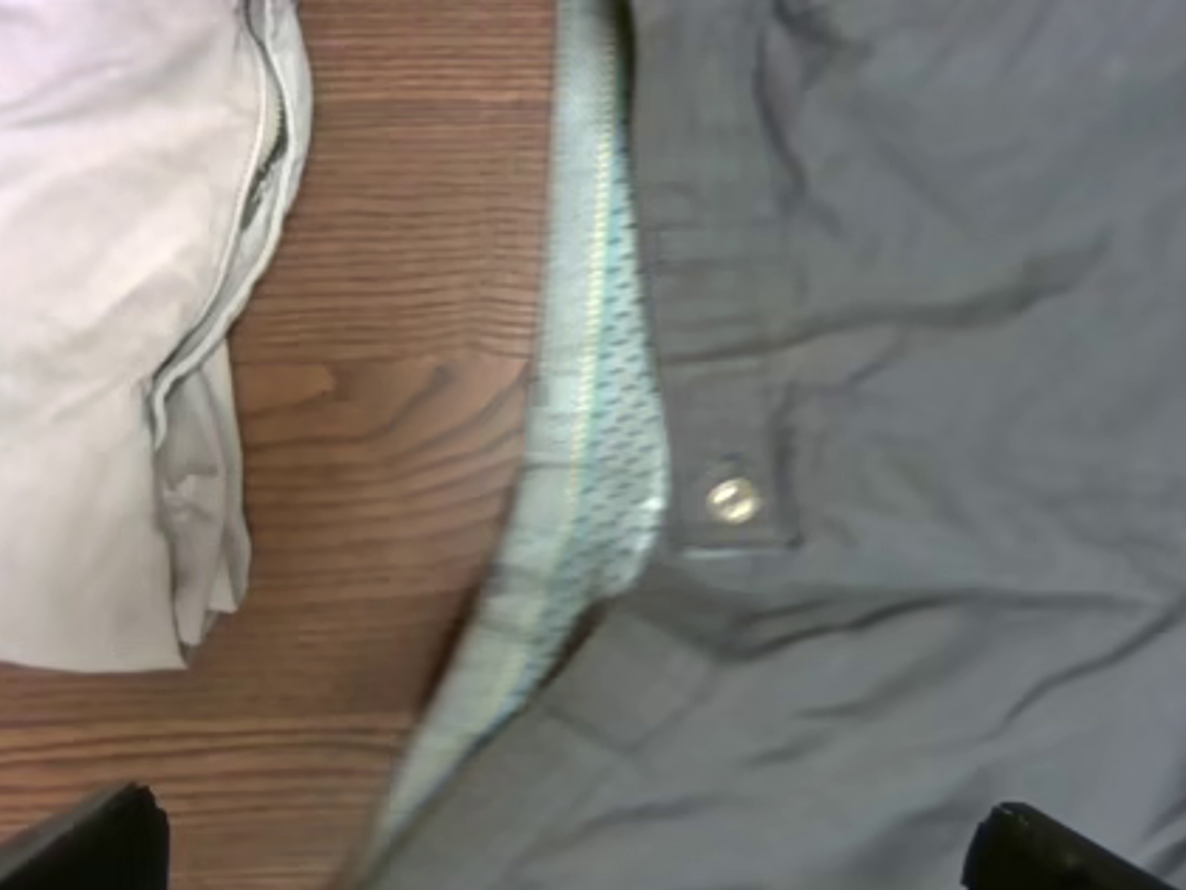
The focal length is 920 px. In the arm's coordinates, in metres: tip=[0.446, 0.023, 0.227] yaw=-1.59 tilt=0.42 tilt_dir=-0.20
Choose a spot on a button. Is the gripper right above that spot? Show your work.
Button: pixel (735, 504)
Spot straight below the gripper: (517, 574)
Gap right in the picture ≈ 0.079 m
Gap up in the picture ≈ 0.026 m
Picture right, in the arm's axes = (cos(yaw), sin(yaw)) = (cos(-1.59), sin(-1.59)) = (-0.019, -1.000)
Picture up, in the arm's axes = (-sin(yaw), cos(yaw)) = (1.000, -0.019)
Move = gap right × picture right + gap up × picture up = 0.079 × (-0.019, -1.000) + 0.026 × (1.000, -0.019) = (0.024, -0.079) m
New position = tip + move = (0.446, 0.023) + (0.024, -0.079) = (0.470, -0.056) m
Distance to move = √(0.024² + (-0.079)²) = 0.083 m
Lined up (within 0.02 m)? 0.083 ≥ 0.02, so no
